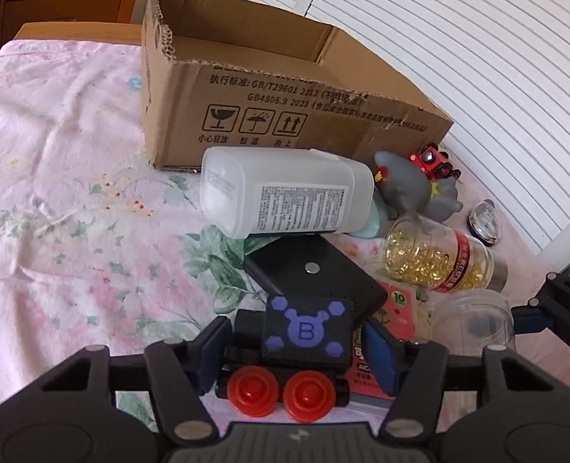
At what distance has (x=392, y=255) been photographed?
0.231 metres

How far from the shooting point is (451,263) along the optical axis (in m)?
0.210

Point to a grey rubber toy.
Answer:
[419,193]

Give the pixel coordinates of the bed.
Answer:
(38, 186)

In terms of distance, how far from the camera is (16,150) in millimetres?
180

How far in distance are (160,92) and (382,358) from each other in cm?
17.1

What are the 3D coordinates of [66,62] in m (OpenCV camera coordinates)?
(-0.207, -0.160, 0.264)

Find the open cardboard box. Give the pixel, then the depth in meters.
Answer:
(284,109), 0.217 meters

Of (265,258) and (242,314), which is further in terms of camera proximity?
(265,258)

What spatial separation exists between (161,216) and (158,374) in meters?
0.127

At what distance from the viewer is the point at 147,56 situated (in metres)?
0.238

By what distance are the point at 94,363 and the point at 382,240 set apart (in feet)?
0.686

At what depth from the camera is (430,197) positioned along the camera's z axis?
10.53 inches

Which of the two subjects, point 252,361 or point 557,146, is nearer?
point 252,361

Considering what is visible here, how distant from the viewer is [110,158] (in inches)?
8.16

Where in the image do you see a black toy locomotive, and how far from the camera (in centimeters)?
(298,350), 12.2 centimeters

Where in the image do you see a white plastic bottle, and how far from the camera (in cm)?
(289, 193), 17.3 cm

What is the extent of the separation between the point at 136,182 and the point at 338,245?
133mm

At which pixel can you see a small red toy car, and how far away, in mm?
(435,160), 282 mm

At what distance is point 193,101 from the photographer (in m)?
0.187

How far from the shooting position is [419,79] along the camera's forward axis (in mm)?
600

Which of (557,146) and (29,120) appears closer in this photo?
(29,120)

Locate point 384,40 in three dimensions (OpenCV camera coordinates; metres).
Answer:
(0.199, -0.392, 0.636)
